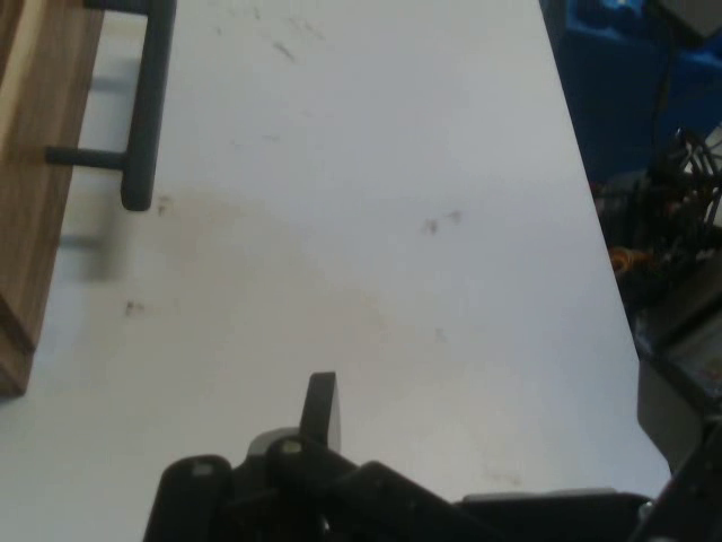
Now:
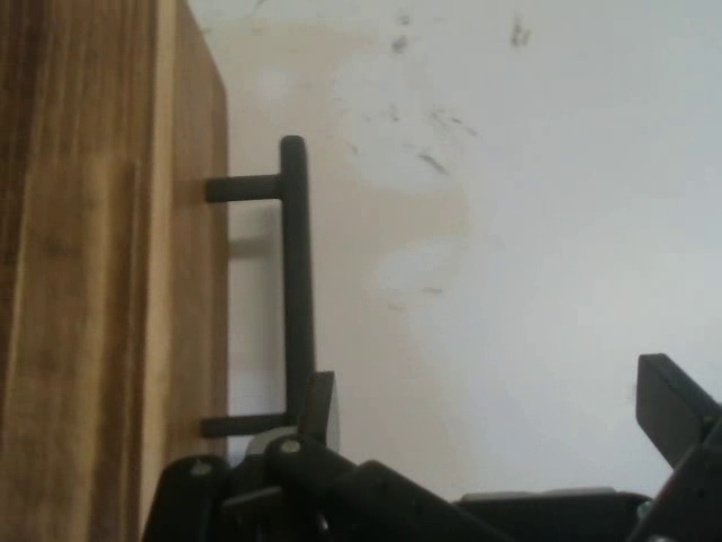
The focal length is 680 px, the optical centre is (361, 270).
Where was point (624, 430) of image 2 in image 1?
[418, 255]
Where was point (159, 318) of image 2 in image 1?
[28, 22]
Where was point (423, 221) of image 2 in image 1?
[271, 90]
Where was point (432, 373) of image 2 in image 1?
[265, 197]
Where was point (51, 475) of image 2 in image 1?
out of view
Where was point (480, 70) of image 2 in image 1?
out of view
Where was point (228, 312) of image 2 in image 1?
[82, 127]
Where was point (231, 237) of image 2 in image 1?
[95, 74]
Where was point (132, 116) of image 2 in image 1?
out of view
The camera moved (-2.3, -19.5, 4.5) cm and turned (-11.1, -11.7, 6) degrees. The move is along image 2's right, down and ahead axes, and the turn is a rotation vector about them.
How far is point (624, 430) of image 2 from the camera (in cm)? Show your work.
Same point in image 1: (418, 255)
Lens distortion: small
Corrected for the turn = (418, 255) rotated by (11.1, 11.7, -6) degrees = (557, 103)
Shift in y = 103 − 430 = -327 px
Pixels from centre = 103 − 270 = -167 px
Depth = (focal length × move down − pixels from centre × move ahead) / shift = (680 × (-19.5) − (-167) × 4.5) / (-327) = (-13260 − (-751.5)) / (-327) = -12508.5 / (-327) = 38.3 cm
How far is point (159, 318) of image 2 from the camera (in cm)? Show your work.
Same point in image 1: (28, 22)
Lens distortion: small
Corrected for the turn = (28, 22) rotated by (11.1, 11.7, -6) degrees = (136, -82)
Shift in y = -82 − 318 = -400 px
Pixels from centre = -82 − 270 = -352 px
Depth = (focal length × move down − pixels from centre × move ahead) / shift = (680 × (-19.5) − (-352) × 4.5) / (-400) = (-13260 − (-1584)) / (-400) = -11676 / (-400) = 29.2 cm
